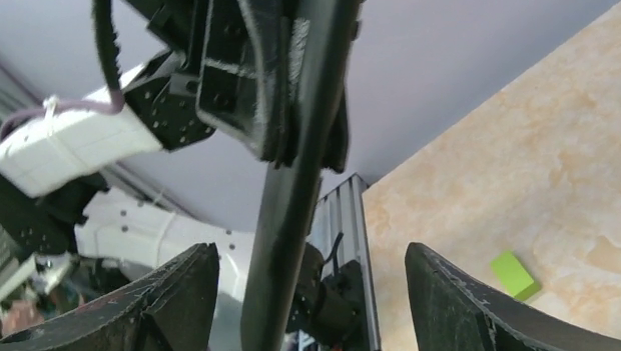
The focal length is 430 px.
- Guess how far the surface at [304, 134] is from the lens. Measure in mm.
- Maybe 131 mm.
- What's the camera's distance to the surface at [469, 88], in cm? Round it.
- 68 cm, roughly.
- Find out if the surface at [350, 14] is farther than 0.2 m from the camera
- no
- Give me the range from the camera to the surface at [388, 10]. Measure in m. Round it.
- 0.62 m, roughly.
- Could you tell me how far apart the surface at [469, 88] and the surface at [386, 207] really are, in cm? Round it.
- Best guess: 23 cm.
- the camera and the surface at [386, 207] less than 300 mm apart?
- no
